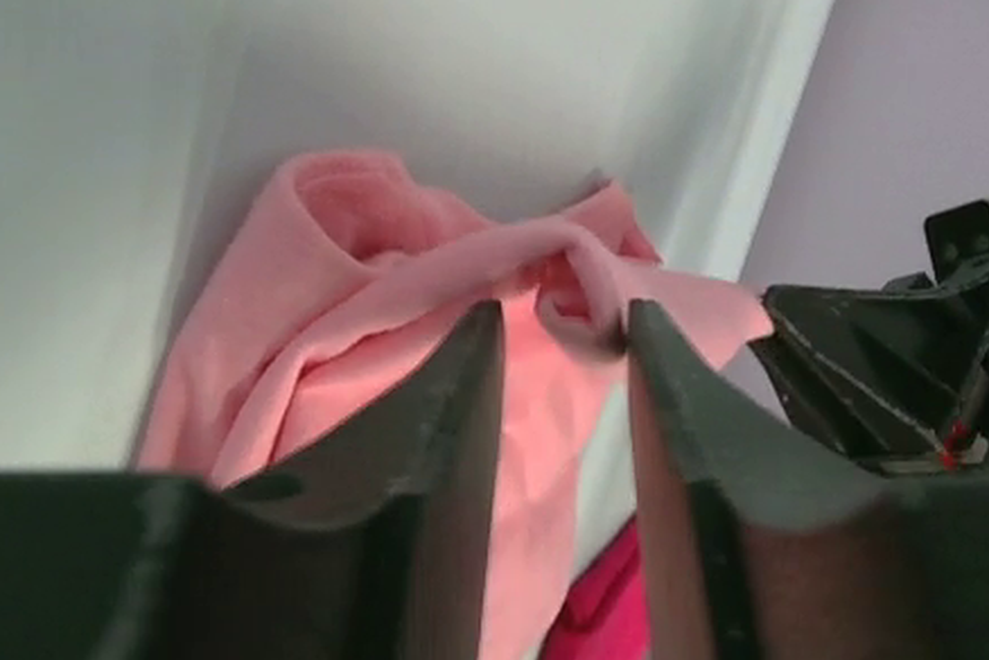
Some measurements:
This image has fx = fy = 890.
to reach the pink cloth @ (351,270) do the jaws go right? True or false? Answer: false
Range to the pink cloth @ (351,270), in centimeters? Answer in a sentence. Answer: The camera is separated from the pink cloth @ (351,270) by 16.4 cm.
